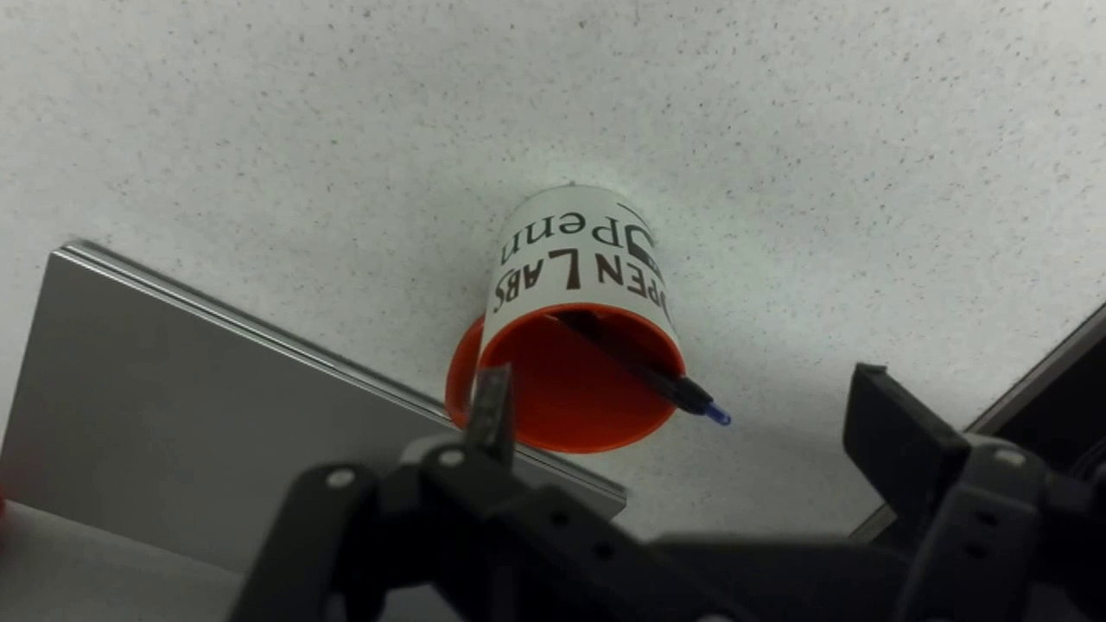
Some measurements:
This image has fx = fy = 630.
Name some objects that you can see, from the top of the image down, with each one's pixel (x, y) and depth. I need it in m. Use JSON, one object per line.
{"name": "orange and white mug", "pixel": [569, 248], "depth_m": 0.263}
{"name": "black pen", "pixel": [685, 394], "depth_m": 0.247}

